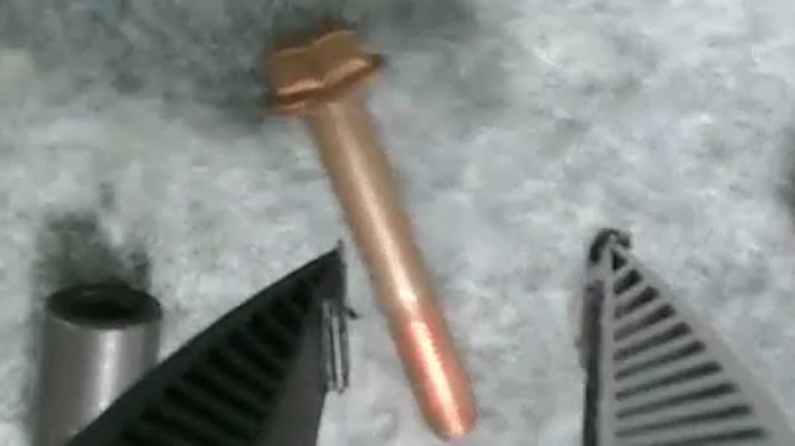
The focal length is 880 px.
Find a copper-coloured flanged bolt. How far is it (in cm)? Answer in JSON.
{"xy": [371, 219], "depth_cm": 14.1}
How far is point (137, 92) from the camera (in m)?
0.14
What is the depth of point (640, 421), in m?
0.09
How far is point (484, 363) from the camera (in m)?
0.16
